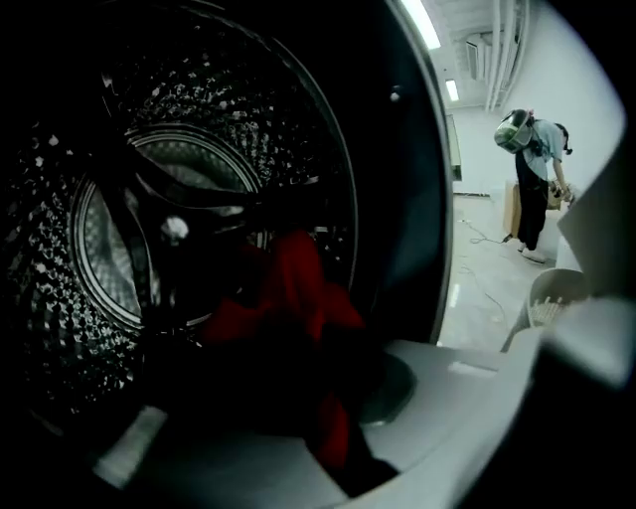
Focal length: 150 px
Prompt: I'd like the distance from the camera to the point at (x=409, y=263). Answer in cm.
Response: approx. 11.9 cm

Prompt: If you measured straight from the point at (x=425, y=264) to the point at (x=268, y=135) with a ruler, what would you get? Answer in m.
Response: approx. 0.337 m

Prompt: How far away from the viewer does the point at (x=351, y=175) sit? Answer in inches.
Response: approx. 5.6 in

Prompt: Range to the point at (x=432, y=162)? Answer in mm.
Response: approx. 88 mm

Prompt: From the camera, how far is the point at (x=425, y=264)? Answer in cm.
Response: approx. 11.1 cm

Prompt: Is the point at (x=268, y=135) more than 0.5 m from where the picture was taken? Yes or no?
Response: no

